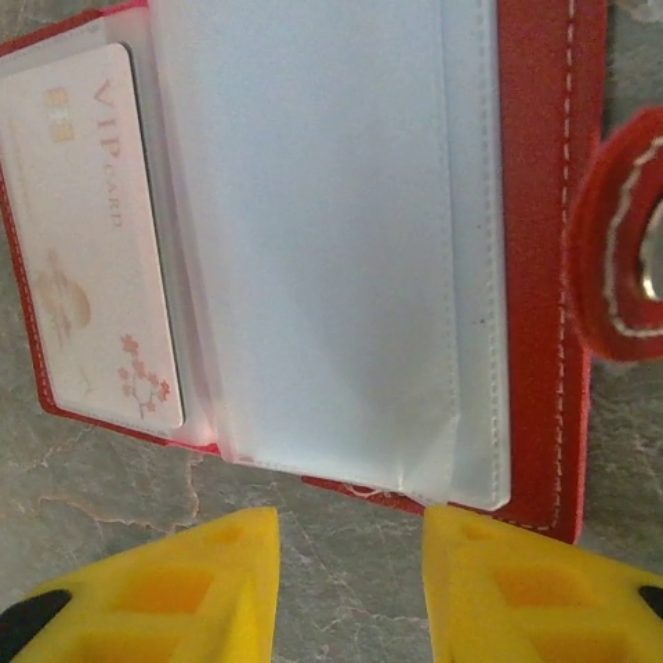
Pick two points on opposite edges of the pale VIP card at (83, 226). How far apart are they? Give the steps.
Real size ≈ 8.8 cm
Edges: (56, 63), (116, 421)
Size in the image = √((116 - 56)² + (421 - 63)²) = 363 px
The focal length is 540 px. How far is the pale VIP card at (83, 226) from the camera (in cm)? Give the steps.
Depth = focal length × real size / size in the image = 540 × 8.8 / 363 = 13.1 cm
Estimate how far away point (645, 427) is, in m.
0.084
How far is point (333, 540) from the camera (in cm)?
12.9
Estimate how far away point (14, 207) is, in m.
0.144
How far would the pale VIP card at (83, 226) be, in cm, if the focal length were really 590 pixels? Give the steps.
Depth = focal length × real size / size in the image = 590 × 8.8 / 363 = 14.3 cm
